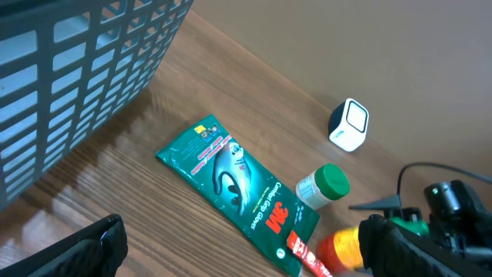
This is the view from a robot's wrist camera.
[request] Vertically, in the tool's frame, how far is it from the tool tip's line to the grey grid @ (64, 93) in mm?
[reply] Up: 17 mm.
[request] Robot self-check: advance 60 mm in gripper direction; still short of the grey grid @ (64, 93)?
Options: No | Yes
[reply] Yes
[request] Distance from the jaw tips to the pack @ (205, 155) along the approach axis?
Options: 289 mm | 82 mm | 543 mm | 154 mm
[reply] 289 mm
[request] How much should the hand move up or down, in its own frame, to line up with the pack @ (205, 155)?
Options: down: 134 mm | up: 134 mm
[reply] down: 134 mm
